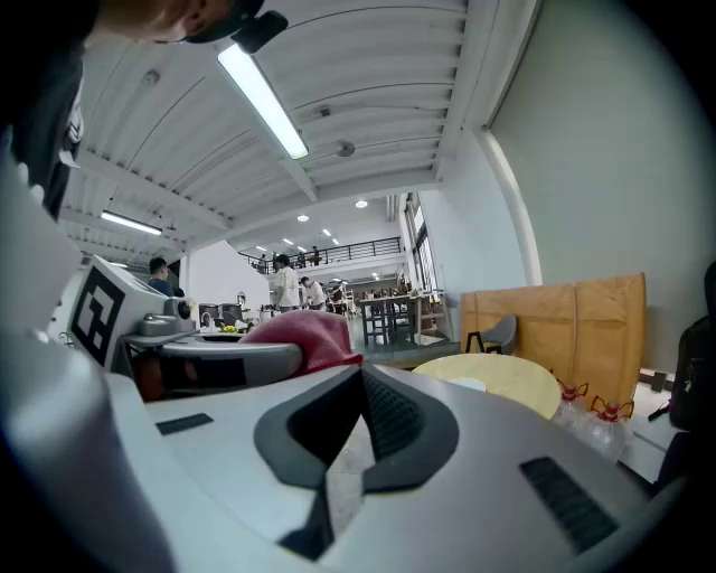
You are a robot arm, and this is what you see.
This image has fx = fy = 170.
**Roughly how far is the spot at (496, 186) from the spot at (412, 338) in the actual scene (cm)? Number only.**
237.1

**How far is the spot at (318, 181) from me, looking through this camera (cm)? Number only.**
236.7

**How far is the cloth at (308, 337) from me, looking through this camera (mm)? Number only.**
138

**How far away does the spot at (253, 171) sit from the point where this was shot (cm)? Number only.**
185.0

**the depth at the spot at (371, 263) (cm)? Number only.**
482.9

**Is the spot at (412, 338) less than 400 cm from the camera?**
yes

